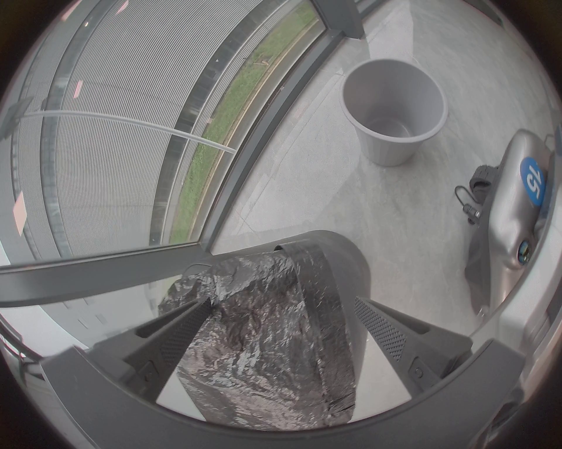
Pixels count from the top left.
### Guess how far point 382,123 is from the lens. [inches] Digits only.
15.2

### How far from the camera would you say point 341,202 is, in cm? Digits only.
49.3

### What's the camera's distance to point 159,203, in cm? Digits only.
54.7

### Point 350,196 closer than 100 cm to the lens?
yes

